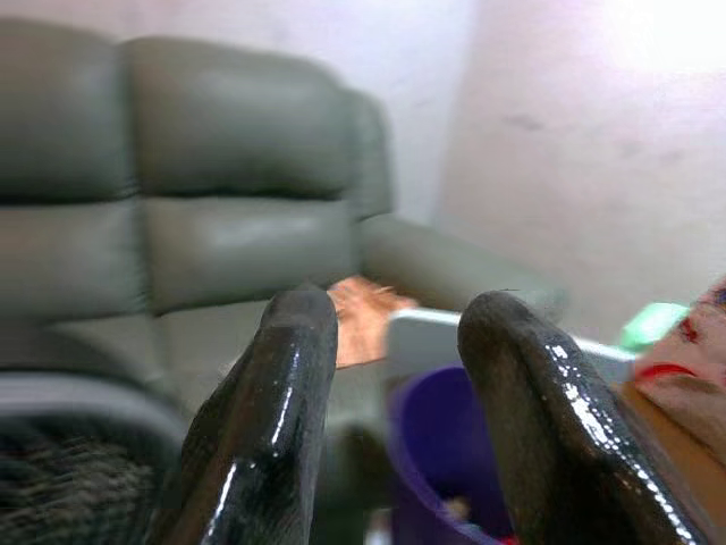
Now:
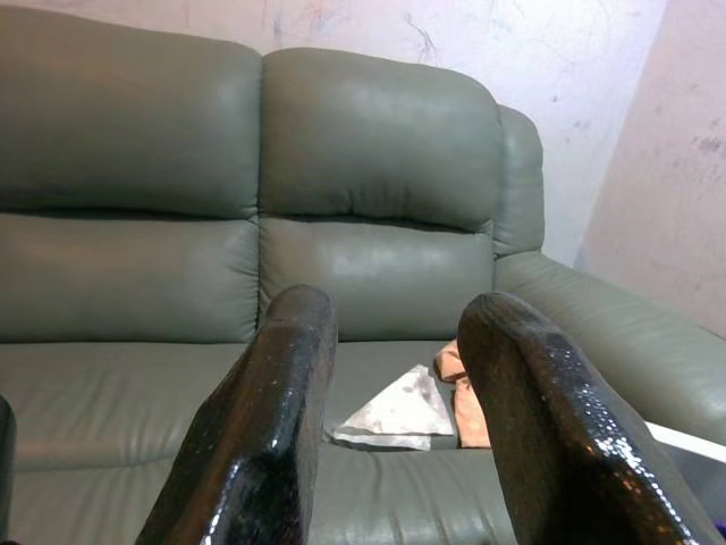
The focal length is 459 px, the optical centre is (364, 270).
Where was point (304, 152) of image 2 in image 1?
[174, 136]
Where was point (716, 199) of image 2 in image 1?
[521, 163]
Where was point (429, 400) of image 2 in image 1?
hidden
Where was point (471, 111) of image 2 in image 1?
[323, 96]
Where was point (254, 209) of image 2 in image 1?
[131, 190]
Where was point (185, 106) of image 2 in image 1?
[47, 94]
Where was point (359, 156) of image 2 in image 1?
[226, 138]
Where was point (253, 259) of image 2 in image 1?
[137, 237]
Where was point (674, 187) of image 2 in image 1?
[493, 155]
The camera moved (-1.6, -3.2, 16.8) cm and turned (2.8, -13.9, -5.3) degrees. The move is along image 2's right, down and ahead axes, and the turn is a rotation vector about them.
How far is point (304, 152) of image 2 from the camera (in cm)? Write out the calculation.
Match in image 1: (174, 136)
Lens distortion: small
Without the rotation = (174, 136) rotated by (-2.8, 13.9, 5.3) degrees = (307, 157)
Disparity in y = 157 - 152 = 5 px, too small to triangulate
Depth ≈ 89.8 cm
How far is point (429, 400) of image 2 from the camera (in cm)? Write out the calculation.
Match in image 1: hidden, so can't triangulate
Depth ≈ 78.4 cm
